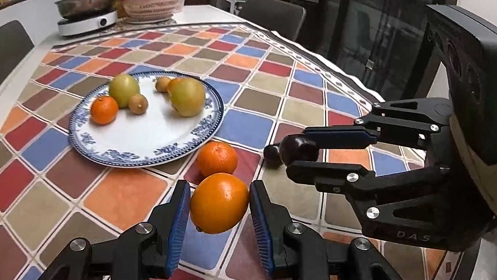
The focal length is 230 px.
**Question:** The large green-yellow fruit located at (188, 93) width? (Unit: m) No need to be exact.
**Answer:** About 0.05m, judging by the image.

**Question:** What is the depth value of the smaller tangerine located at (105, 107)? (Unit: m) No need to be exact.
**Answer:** Around 0.27m.

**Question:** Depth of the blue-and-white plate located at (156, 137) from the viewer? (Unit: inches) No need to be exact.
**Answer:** The blue-and-white plate located at (156, 137) sits about 10in away.

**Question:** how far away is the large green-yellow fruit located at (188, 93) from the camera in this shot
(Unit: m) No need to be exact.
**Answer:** Maybe 0.28m.

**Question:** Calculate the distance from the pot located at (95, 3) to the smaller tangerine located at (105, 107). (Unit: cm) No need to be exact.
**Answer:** The distance is about 59cm.

